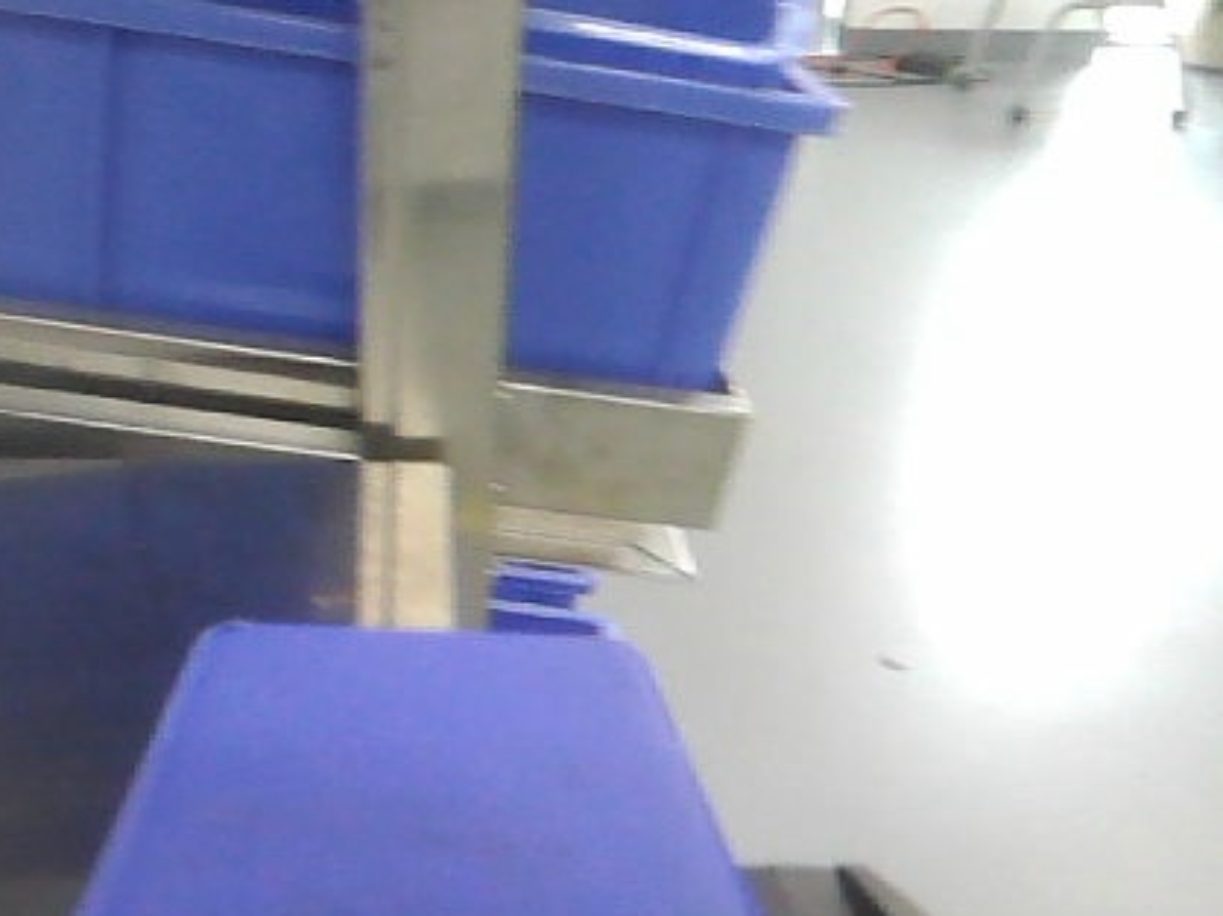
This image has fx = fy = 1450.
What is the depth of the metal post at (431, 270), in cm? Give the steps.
True size ~ 6.3 cm
Edge pixels: (362, 267), (505, 274)
Size in the image = sqrt((505 - 362)**2 + (274 - 267)**2) = 143 px
Distance from the camera = focal length * true size / size in the image = 1450 * 6.3 / 143 = 63.9 cm
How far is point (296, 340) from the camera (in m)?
0.721
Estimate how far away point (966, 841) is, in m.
1.622
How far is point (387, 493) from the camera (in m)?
0.640
